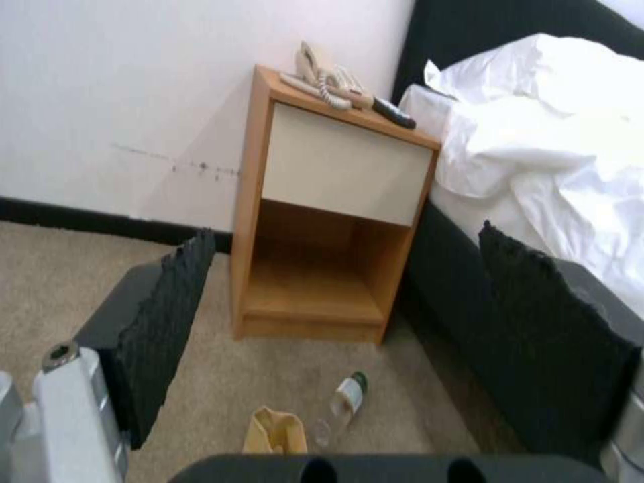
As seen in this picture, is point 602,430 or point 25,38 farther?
point 25,38

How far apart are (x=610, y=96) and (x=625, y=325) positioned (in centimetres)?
69.5

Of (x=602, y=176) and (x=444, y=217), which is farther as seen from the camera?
(x=444, y=217)

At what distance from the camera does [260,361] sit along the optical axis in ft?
2.495

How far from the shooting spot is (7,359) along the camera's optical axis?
57.9 centimetres

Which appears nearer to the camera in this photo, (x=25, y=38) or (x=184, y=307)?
(x=184, y=307)

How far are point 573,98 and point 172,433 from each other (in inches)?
32.58

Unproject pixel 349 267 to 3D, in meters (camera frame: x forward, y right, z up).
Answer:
(1.041, 0.086, -0.062)

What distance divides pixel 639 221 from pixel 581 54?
0.387m

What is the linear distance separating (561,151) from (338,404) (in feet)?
1.748

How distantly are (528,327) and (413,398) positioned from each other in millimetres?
790

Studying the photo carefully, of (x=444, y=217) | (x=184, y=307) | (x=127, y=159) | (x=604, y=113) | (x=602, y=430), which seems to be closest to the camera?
(x=602, y=430)

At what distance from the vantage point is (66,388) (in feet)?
0.197

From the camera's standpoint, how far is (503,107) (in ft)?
2.046

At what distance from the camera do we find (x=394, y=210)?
2.521 feet

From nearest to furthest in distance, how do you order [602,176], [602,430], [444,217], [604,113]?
[602,430]
[602,176]
[604,113]
[444,217]

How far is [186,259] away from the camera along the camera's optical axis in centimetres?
10.2

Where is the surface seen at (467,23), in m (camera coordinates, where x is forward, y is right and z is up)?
(0.918, 0.415, 0.467)

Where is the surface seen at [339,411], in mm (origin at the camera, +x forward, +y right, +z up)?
(701, 37, -275)

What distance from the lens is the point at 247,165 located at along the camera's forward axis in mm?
804

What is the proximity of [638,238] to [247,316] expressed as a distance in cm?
69.4

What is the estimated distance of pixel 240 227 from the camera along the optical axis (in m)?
0.851

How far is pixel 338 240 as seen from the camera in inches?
43.54
